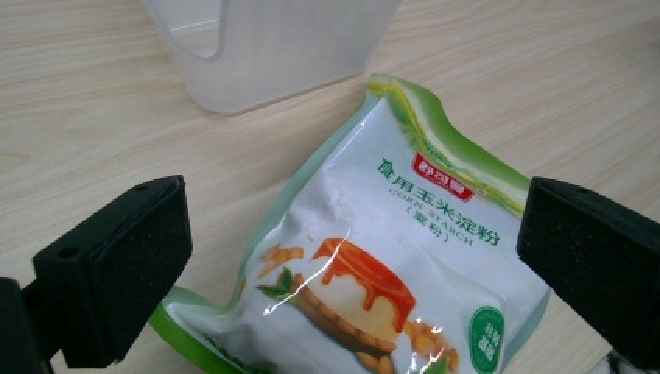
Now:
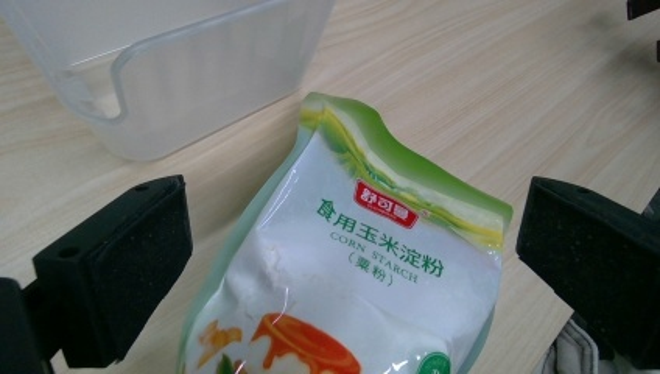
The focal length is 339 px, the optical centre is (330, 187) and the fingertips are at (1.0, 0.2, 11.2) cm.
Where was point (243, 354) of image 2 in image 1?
[304, 269]
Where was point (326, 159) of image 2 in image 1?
[389, 124]
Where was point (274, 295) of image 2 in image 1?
[336, 224]
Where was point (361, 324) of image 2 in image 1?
[417, 267]
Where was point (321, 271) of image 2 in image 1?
[381, 214]
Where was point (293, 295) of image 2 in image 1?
[354, 226]
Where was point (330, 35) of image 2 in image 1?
[396, 30]
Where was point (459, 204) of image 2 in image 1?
[516, 191]
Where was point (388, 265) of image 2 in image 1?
[444, 225]
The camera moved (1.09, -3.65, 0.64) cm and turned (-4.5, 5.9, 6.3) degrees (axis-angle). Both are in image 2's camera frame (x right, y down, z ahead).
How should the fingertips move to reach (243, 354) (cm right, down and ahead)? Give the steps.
In image 1: (304, 269)
Lens distortion: small
With the camera's turn undone = (304, 269) rotated by (4.5, -5.9, -6.3) degrees = (277, 246)
Parallax in y = 246 - 354 = -108 px
Pixels from centre = 246 - 187 = 59 px
Depth = (focal length * move down - pixels from centre * move ahead) / parallax = (339 * (-3.65) - 59 * 0.64) / (-108) = (-1237.35 - 37.76) / (-108) = -1275.11 / (-108) = 11.8 cm
Right of the camera = (x - centre x) * depth / focal length = (243 - 330) * 11.8 / 339 = -3.0 cm
Down from the camera = (y - centre y) * depth / focal length = (354 - 187) * 11.8 / 339 = 5.8 cm
From the fingertips = (right, down, depth) - fingertips = (-3.0, 5.8, 11.8) - (1.0, 0.2, 11.2) = (-4.0, 5.6, 0.6) cm
If I closed now, would that point be between the fingertips? no
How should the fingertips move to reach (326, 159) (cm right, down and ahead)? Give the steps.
In image 1: (389, 124)
Lens distortion: small
With the camera's turn undone = (389, 124) rotated by (4.5, -5.9, -6.3) degrees = (346, 93)
Parallax in y = 93 - 159 = -66 px
Pixels from centre = 93 - 187 = -94 px
Depth = (focal length * move down - pixels from centre * move ahead) / parallax = (339 * (-3.65) - (-94) * 0.64) / (-66) = (-1237.35 - (-60.16)) / (-66) = -1177.19 / (-66) = 17.8 cm
Right of the camera = (x - centre x) * depth / focal length = (326 - 330) * 17.8 / 339 = -0.2 cm
Down from the camera = (y - centre y) * depth / focal length = (159 - 187) * 17.8 / 339 = -1.5 cm
From the fingertips = (right, down, depth) - fingertips = (-0.2, -1.5, 17.8) - (1.0, 0.2, 11.2) = (-1.2, -1.7, 6.6) cm
If I closed now, would that point be between the fingertips? no
